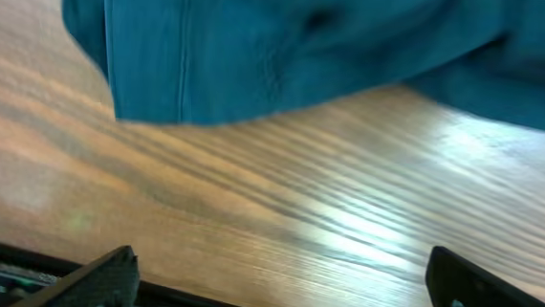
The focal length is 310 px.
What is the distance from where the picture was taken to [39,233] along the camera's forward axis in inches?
9.62

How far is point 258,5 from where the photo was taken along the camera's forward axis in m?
0.179

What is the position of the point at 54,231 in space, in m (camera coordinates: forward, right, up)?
(0.244, -0.168, -0.061)

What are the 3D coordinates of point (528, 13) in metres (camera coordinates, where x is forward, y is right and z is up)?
(0.178, 0.153, 0.084)

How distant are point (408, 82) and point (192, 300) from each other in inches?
9.74

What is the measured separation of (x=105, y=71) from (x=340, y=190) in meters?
0.179

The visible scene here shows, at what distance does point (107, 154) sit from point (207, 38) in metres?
0.108

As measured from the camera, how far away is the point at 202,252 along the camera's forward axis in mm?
256

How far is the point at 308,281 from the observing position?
0.274 metres

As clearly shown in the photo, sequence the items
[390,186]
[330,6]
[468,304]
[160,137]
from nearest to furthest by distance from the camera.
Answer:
[468,304], [330,6], [160,137], [390,186]

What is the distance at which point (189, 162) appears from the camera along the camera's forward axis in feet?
0.732

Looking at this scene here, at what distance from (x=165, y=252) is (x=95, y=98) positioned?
13.0cm

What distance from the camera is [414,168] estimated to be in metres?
0.230

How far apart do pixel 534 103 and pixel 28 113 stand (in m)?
0.343

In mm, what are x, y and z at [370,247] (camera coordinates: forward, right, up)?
(260, 83, -80)

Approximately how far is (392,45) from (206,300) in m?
0.254

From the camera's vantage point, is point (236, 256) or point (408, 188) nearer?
point (408, 188)

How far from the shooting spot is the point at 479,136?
221mm

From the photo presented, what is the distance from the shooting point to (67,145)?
0.215m

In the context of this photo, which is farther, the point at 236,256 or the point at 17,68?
the point at 236,256

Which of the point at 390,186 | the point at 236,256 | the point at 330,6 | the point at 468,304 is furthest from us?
the point at 236,256

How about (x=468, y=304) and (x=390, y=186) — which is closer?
(x=468, y=304)

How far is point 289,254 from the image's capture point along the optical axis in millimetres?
260
